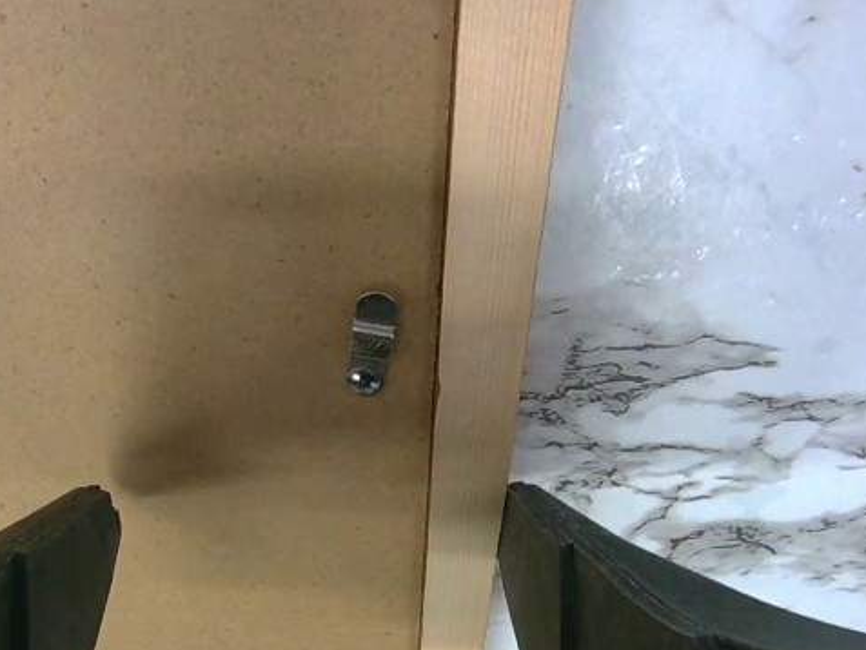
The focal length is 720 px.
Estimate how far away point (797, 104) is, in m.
0.112
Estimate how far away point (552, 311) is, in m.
0.137
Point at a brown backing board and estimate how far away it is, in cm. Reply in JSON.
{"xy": [75, 215], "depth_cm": 13.2}
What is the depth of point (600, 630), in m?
0.092
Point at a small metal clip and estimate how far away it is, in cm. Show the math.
Position in the image: (373, 327)
Opposite edges: (366, 395), (378, 292)
Size in pixels = √((378 - 366)² + (395 - 292)²) = 104 px
True size ≈ 2.1 cm
Depth = focal length × true size / size in pixels = 720 × 2.1 / 104 = 14.5 cm
